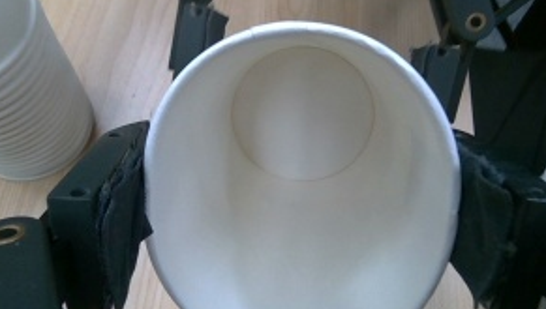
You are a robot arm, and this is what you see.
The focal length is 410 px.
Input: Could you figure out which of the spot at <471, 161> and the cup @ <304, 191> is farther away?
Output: The cup @ <304, 191> sits farther back.
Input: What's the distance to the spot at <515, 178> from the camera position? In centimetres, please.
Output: Its depth is about 7.7 cm.
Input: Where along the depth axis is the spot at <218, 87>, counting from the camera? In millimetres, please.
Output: Maybe 116 mm.
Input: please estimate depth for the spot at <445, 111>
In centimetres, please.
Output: About 12.1 cm from the camera.
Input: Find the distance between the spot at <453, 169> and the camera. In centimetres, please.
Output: Maybe 8.5 cm.
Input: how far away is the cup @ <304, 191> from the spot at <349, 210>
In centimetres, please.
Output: Around 2.6 cm.
